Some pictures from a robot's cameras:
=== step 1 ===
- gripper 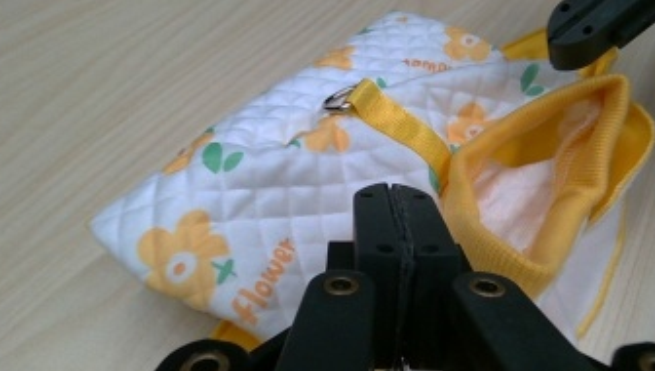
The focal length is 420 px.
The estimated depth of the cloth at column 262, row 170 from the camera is 15 centimeters.
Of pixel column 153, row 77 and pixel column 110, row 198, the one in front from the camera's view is pixel column 110, row 198.
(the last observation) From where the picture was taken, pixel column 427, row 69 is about 20 centimeters away.
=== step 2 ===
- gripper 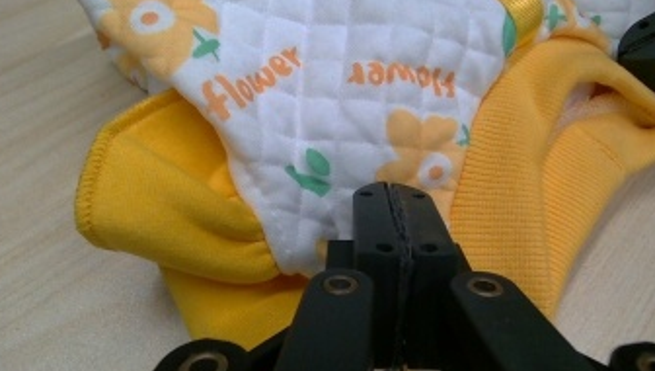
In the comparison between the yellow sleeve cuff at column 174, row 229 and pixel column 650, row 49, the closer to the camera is the yellow sleeve cuff at column 174, row 229.
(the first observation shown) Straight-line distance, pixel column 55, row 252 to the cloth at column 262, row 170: 10 centimeters.
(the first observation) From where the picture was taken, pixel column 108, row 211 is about 16 centimeters away.
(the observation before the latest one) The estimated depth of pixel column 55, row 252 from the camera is 18 centimeters.
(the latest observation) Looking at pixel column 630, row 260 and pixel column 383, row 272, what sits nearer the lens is pixel column 383, row 272.
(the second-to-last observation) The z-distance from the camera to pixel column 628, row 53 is 27 centimeters.
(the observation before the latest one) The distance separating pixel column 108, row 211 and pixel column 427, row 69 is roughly 15 centimeters.
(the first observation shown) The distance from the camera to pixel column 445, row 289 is 7 centimeters.
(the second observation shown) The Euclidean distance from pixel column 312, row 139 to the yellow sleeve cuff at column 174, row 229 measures 4 centimeters.
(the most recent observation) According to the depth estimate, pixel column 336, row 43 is 11 centimeters from the camera.
